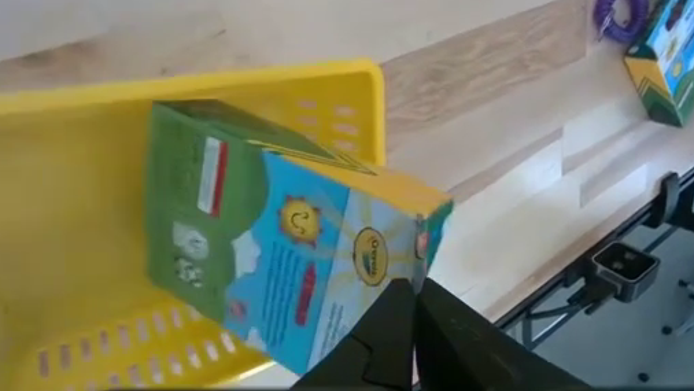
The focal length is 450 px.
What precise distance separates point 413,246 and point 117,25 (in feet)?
0.451

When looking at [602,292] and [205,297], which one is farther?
[602,292]

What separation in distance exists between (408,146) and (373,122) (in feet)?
0.279

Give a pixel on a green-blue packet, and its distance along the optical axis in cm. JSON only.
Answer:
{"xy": [288, 264], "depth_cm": 13.5}

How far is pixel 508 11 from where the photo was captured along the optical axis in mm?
266

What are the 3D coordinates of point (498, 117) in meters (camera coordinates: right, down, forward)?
(0.100, -0.051, 0.288)

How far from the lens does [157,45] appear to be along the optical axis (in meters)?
0.176

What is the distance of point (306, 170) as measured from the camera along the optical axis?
0.411 ft

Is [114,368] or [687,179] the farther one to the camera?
[687,179]

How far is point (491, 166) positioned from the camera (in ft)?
0.982

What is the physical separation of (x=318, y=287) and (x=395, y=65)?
147 millimetres

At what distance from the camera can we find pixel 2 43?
153 mm

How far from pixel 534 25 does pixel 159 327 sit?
0.275 meters

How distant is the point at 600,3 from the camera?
12.08 inches

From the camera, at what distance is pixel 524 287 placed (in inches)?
14.47

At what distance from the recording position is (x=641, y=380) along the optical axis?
123.32 inches

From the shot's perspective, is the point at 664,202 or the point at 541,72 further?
the point at 664,202

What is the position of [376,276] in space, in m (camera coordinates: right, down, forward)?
(0.008, 0.021, 0.114)
